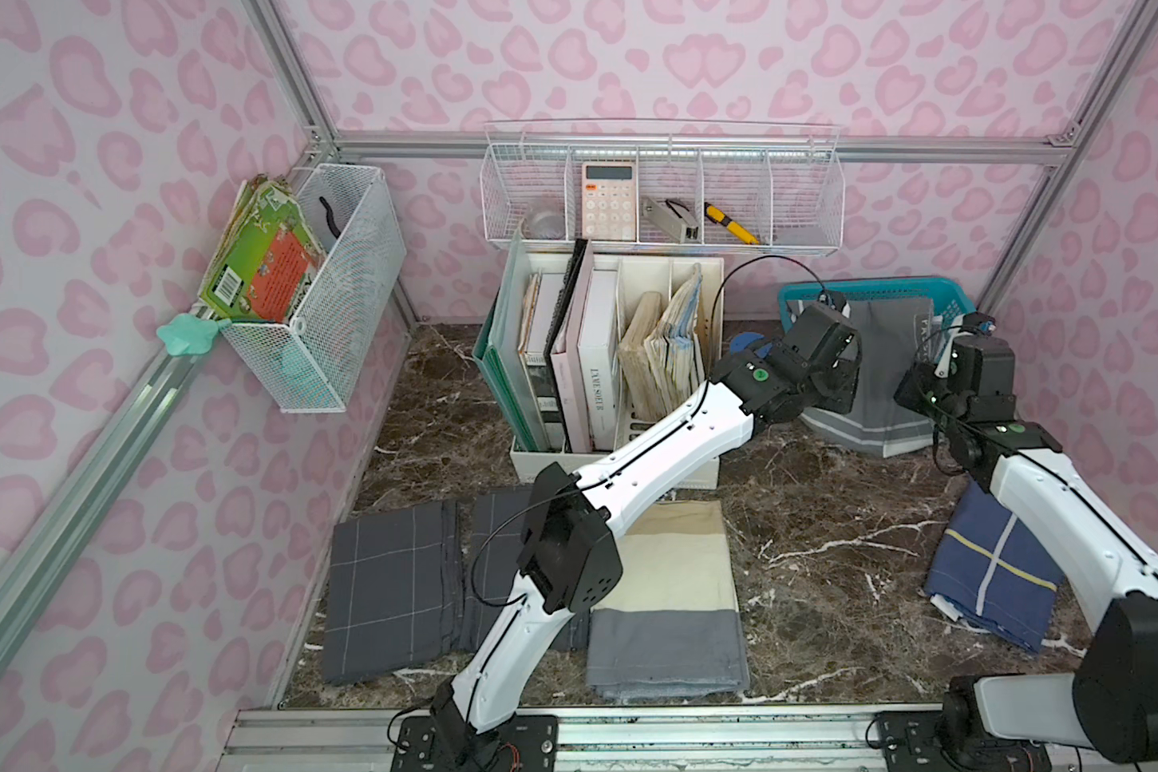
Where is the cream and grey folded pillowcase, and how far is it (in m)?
(672, 629), 0.830 m
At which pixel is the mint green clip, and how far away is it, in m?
(183, 338), 0.632 m
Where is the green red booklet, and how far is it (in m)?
(268, 255), 0.748 m
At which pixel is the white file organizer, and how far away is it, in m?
(617, 340), 0.933 m
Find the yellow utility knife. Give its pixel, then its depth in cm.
(736, 228), 99.6 cm
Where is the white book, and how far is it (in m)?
(598, 345), 0.833 m
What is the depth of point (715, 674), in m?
0.787
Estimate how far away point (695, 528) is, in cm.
92.8
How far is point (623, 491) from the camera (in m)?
0.539
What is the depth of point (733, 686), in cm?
78.4
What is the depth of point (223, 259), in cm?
66.9
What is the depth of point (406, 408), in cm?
109.7
